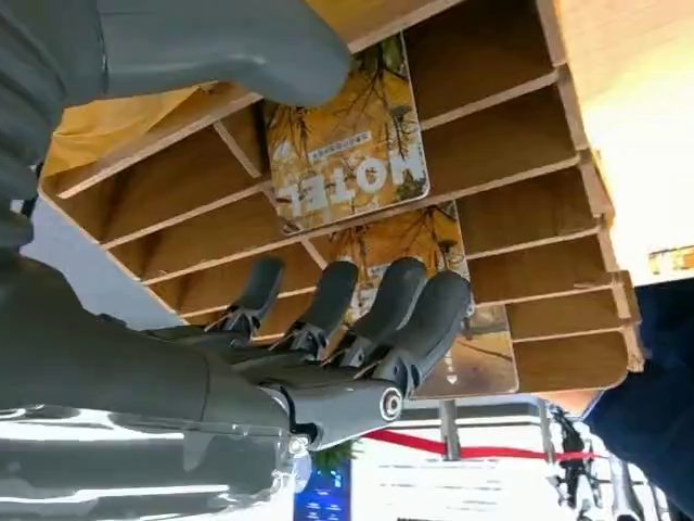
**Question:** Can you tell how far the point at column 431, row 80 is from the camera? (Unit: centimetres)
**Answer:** 12.8 cm

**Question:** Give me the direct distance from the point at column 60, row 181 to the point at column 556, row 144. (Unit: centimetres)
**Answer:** 17.8 cm

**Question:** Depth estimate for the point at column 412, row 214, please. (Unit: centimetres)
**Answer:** 16.5 cm

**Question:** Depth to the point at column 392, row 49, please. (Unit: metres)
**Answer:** 0.127 m

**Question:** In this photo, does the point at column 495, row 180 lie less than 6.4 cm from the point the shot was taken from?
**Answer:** No

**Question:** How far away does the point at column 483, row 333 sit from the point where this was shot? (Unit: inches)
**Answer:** 7.4 in

